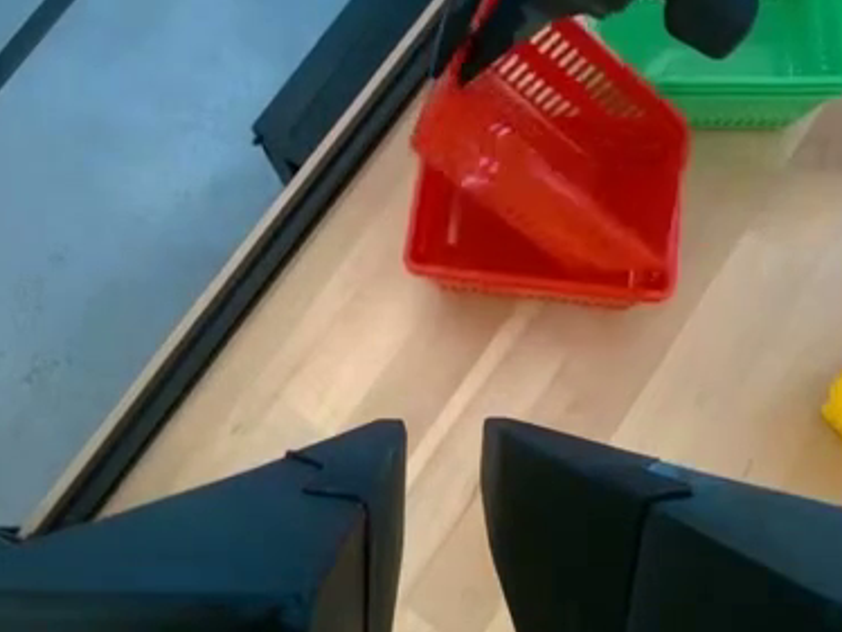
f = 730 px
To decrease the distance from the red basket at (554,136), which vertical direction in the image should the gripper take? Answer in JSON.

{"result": "up"}

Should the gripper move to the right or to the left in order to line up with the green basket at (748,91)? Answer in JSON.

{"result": "right"}

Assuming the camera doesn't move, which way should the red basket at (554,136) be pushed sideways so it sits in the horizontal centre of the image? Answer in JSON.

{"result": "left"}

